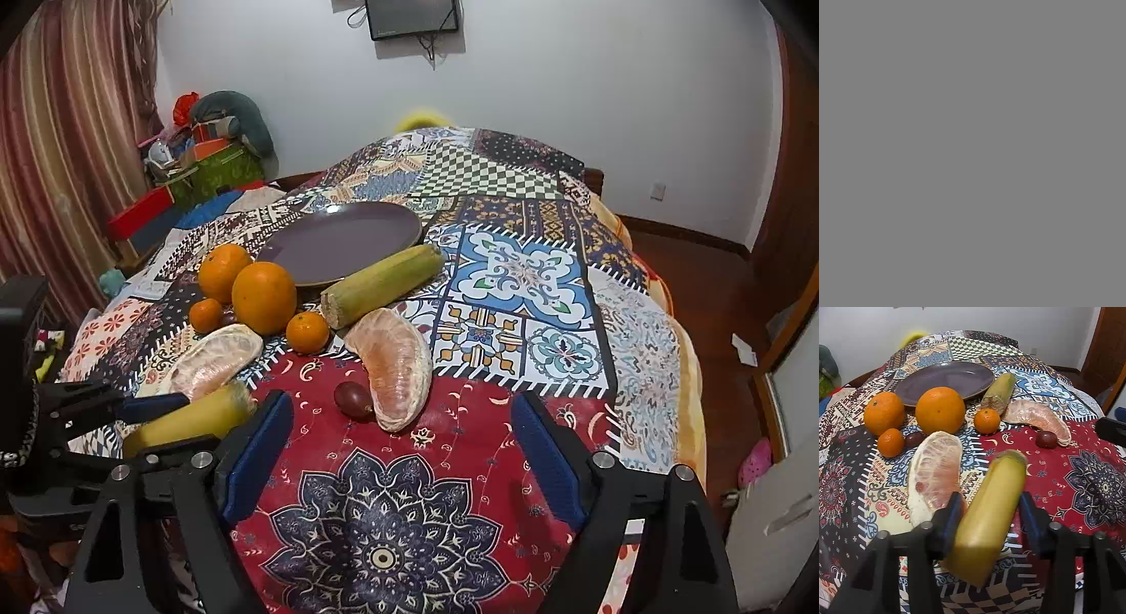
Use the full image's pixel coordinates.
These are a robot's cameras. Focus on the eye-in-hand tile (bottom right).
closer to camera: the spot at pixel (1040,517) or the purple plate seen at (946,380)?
the spot at pixel (1040,517)

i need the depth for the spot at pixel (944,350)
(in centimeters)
44.7 cm

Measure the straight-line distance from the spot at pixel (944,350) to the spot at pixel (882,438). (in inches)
18.0 in

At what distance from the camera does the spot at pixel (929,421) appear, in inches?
6.8 in

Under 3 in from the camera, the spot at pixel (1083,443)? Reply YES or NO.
NO

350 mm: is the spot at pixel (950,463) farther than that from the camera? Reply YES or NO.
NO

